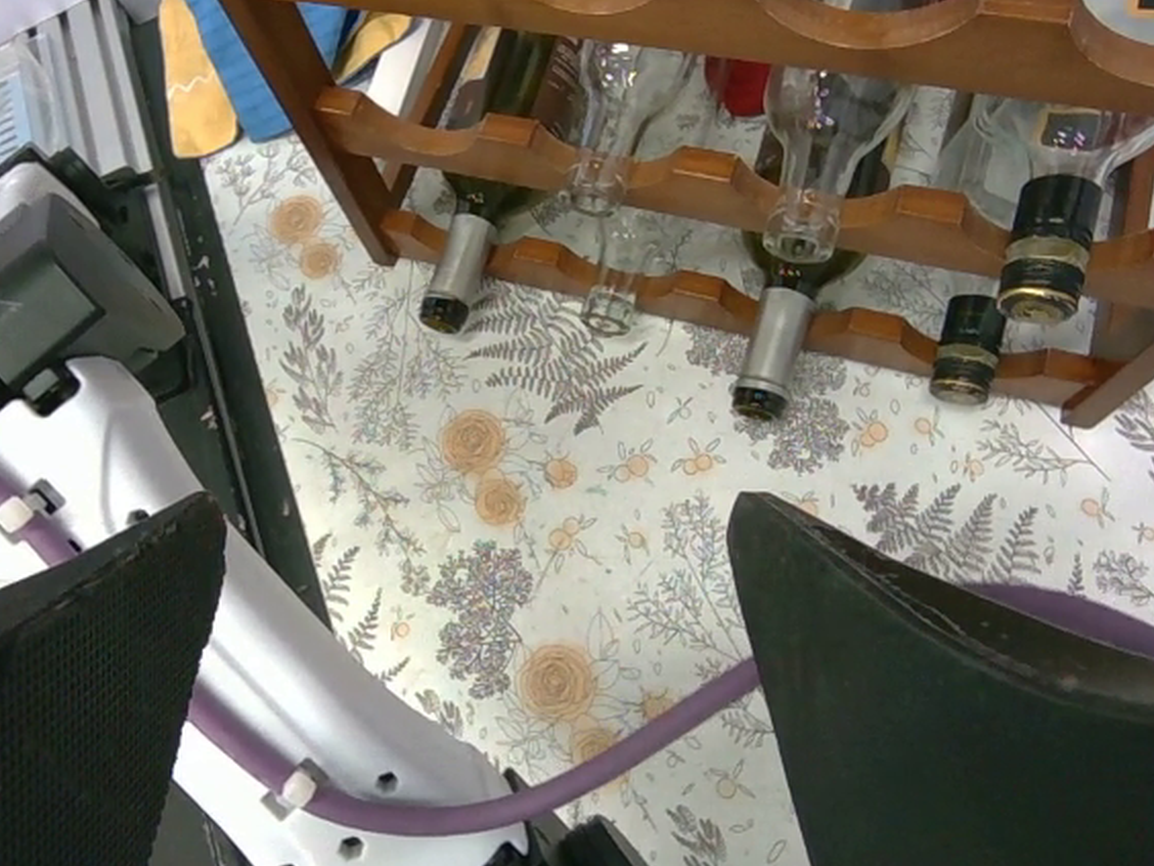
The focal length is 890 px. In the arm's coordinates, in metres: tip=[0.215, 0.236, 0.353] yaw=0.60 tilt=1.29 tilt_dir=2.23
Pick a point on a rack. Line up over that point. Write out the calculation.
Rack: at (1009, 41)
Spot straight below the gripper: (615, 697)
Offset right in the picture ≈ 0.150 m
Offset up in the picture ≈ 0.172 m
Picture right, in the arm's axes = (cos(yaw), sin(yaw)) = (cos(0.60), sin(0.60)) = (0.825, 0.565)
Picture up, in the arm's axes = (-sin(yaw), cos(yaw)) = (-0.565, 0.825)
Move = offset right * picture right + offset up * picture up = 0.150 * (0.825, 0.565) + 0.172 * (-0.565, 0.825) = (0.027, 0.227) m
New position = tip + move = (0.215, 0.236) + (0.027, 0.227) = (0.242, 0.463) m
Distance to move = sqrt(0.027^2 + 0.227^2) = 0.229 m
Already lined up (within 0.02 m)? 0.229 >= 0.02, so no
